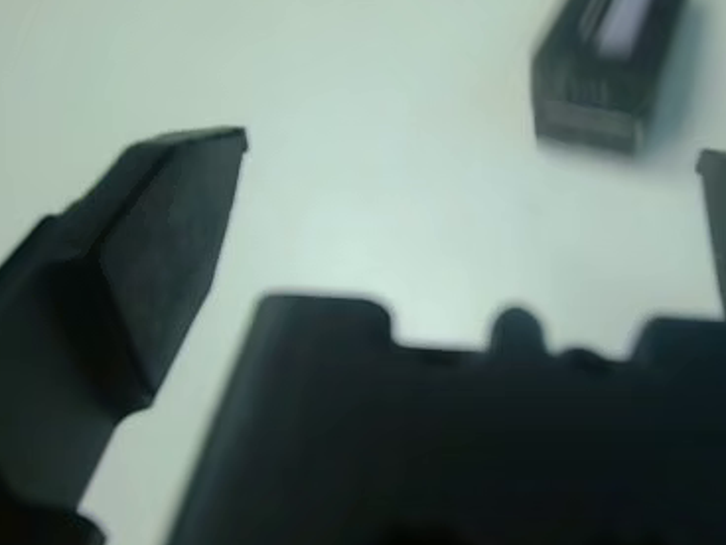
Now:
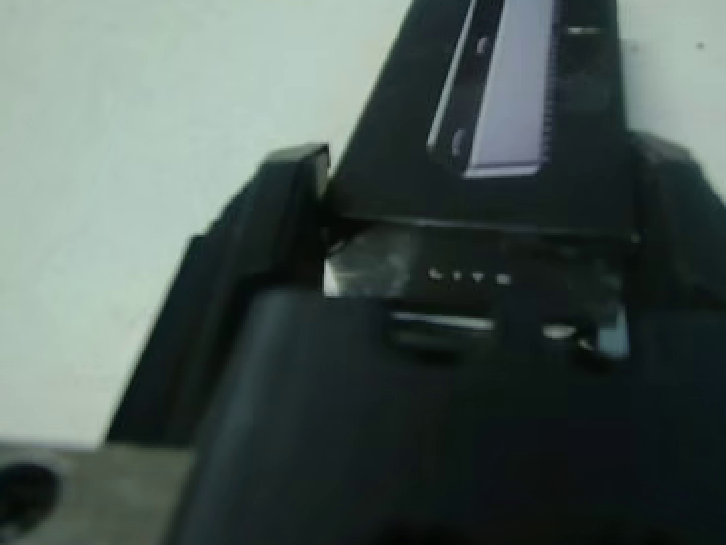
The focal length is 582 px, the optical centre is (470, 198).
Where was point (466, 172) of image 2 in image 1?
[593, 53]
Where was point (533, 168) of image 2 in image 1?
[623, 53]
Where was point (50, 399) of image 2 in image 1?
[389, 153]
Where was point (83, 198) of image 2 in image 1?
[397, 72]
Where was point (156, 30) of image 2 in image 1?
out of view
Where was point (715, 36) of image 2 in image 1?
out of view
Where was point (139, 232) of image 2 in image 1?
[425, 89]
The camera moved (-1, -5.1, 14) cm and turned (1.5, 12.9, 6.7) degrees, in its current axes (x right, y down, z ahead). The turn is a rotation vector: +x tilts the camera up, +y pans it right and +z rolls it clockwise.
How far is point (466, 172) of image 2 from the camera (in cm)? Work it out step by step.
Match in image 1: (593, 53)
Lens distortion: small
Corrected for the turn = (593, 53) rotated by (-1.5, -12.9, -6.7) degrees = (444, 66)
Shift in y = 66 - 172 = -106 px
Pixels from centre = 66 - 198 = -132 px
Depth = (focal length · move down - pixels from centre · move ahead) / shift = (582 · (-5.1) - (-132) · 14) / (-106) = (-2968.2 - (-1848)) / (-106) = -1120.2 / (-106) = 10.6 cm
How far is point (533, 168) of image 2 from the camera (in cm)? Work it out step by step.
Match in image 1: (623, 53)
Lens distortion: small
Corrected for the turn = (623, 53) rotated by (-1.5, -12.9, -6.7) degrees = (472, 64)
Shift in y = 64 - 168 = -104 px
Pixels from centre = 64 - 198 = -134 px
Depth = (focal length · move down - pixels from centre · move ahead) / shift = (582 · (-5.1) - (-134) · 14) / (-104) = (-2968.2 - (-1876)) / (-104) = -1092.2 / (-104) = 10.5 cm
